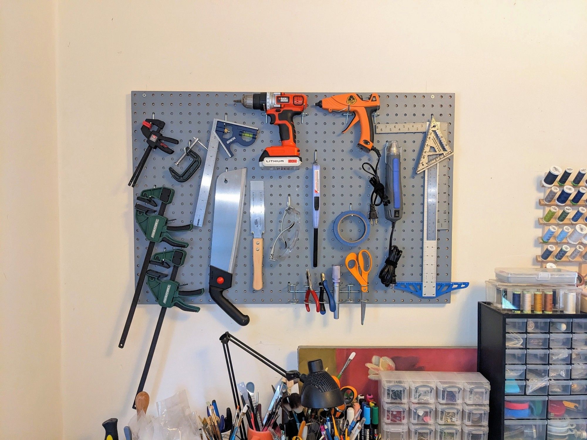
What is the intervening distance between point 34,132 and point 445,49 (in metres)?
1.55

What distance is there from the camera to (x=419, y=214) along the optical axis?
1.39 m

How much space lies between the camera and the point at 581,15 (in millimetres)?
1377

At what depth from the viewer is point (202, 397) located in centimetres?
143

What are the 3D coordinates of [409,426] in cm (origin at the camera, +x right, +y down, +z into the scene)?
(42, 74, 129)

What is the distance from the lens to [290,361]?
4.66 feet

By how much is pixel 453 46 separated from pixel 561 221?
80 cm

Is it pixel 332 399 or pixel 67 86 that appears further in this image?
pixel 67 86

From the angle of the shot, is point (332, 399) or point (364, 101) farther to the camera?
point (364, 101)

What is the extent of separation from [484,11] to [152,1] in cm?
127

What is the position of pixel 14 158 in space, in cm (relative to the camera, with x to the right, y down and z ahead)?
(-91, -20, 117)

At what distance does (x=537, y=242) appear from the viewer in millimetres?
1420

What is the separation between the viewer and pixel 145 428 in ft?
3.97

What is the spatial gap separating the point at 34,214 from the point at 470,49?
172 cm

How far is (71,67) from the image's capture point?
4.50 ft

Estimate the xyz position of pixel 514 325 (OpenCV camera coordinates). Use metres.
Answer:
(0.77, 0.36, 1.25)

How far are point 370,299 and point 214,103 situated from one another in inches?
38.0

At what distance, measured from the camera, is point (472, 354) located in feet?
4.63

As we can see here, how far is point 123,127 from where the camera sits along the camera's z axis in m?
1.39

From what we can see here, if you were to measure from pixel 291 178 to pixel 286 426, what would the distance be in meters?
0.89
